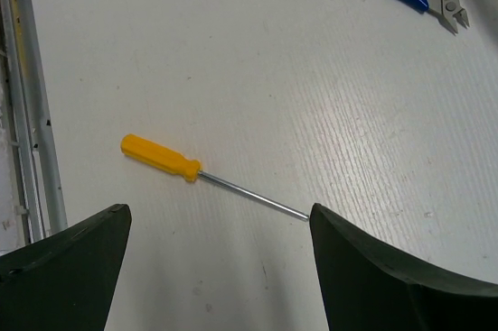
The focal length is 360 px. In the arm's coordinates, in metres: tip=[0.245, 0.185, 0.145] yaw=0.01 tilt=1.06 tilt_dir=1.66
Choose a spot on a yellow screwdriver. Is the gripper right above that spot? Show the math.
Yellow screwdriver: pixel (136, 147)
Going straight down, the gripper lands at: (249, 224)
Offset right in the picture ≈ -0.090 m
Offset up in the picture ≈ 0.062 m
Picture right, in the arm's axes = (cos(yaw), sin(yaw)) = (cos(0.01), sin(0.01)) = (1.000, 0.010)
Picture up, in the arm's axes = (-sin(yaw), cos(yaw)) = (-0.010, 1.000)
Move = offset right × picture right + offset up × picture up = -0.090 × (1.000, 0.010) + 0.062 × (-0.010, 1.000) = (-0.091, 0.061) m
New position = tip + move = (0.245, 0.185) + (-0.091, 0.061) = (0.154, 0.246) m
Distance to move = √((-0.091)² + 0.061²) = 0.110 m
Lined up (within 0.02 m)? 0.110 ≥ 0.02, so no
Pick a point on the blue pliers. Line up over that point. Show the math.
Blue pliers: pixel (444, 4)
Going straight down, the gripper lands at: (249, 224)
Offset right in the picture ≈ 0.154 m
Offset up in the picture ≈ 0.169 m
Picture right, in the arm's axes = (cos(yaw), sin(yaw)) = (cos(0.01), sin(0.01)) = (1.000, 0.010)
Picture up, in the arm's axes = (-sin(yaw), cos(yaw)) = (-0.010, 1.000)
Move = offset right × picture right + offset up × picture up = 0.154 × (1.000, 0.010) + 0.169 × (-0.010, 1.000) = (0.152, 0.171) m
New position = tip + move = (0.245, 0.185) + (0.152, 0.171) = (0.397, 0.356) m
Distance to move = √(0.152² + 0.171²) = 0.229 m
Lined up to begin with (within 0.02 m)? 0.229 ≥ 0.02, so no
